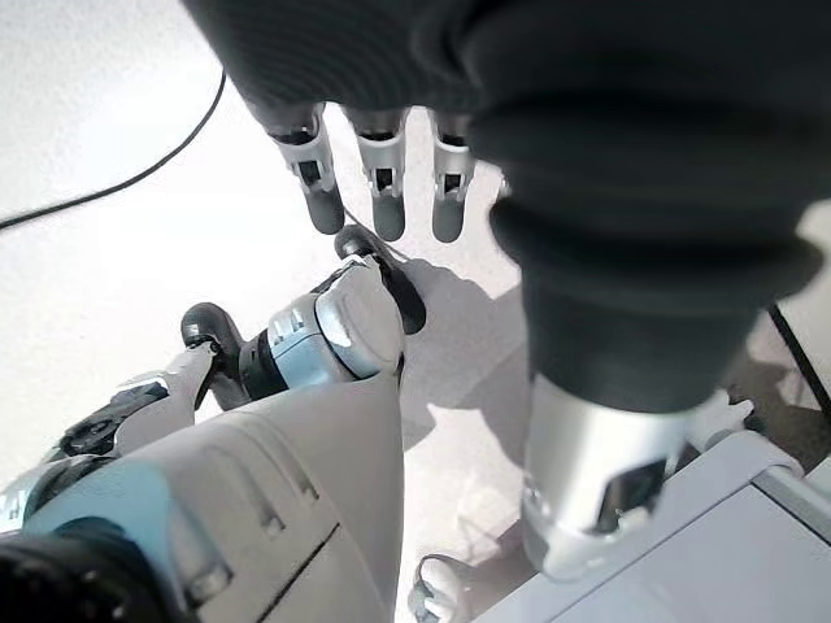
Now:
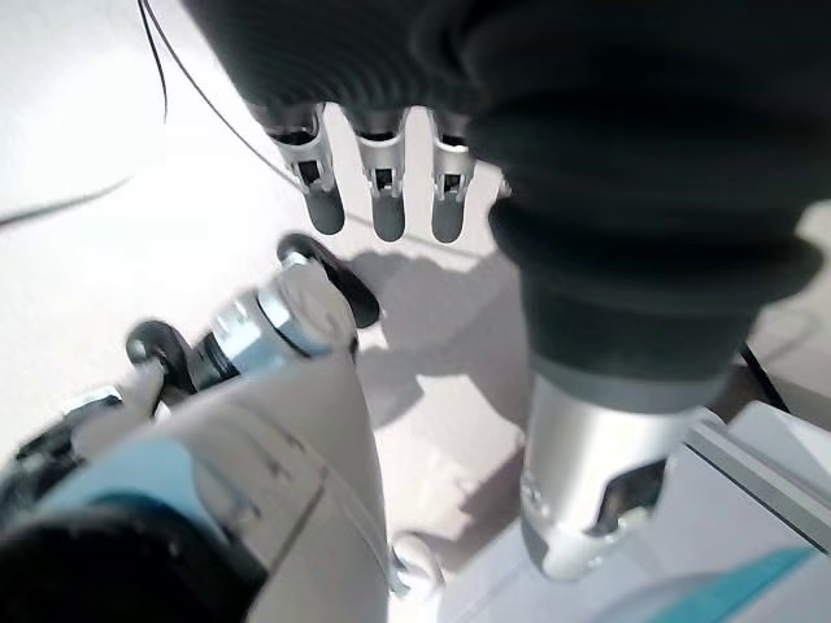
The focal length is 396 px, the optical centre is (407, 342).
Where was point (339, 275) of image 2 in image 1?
[392, 274]
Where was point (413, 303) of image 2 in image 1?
[464, 312]
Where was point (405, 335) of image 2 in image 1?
[452, 343]
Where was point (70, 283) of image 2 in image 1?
[139, 266]
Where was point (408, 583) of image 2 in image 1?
[437, 613]
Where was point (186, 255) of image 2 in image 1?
[249, 247]
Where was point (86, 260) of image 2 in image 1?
[156, 245]
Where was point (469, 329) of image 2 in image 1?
[520, 344]
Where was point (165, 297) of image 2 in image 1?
[224, 287]
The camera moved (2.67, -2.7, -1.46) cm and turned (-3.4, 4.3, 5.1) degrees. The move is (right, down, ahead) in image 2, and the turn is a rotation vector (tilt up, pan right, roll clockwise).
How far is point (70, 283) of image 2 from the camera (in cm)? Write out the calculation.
In image 1: (139, 266)
Lens distortion: too large to triangulate
Estimated depth ≈ 57.7 cm
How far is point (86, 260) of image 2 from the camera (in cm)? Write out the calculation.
In image 1: (156, 245)
Lens distortion: too large to triangulate
Estimated depth ≈ 56.9 cm
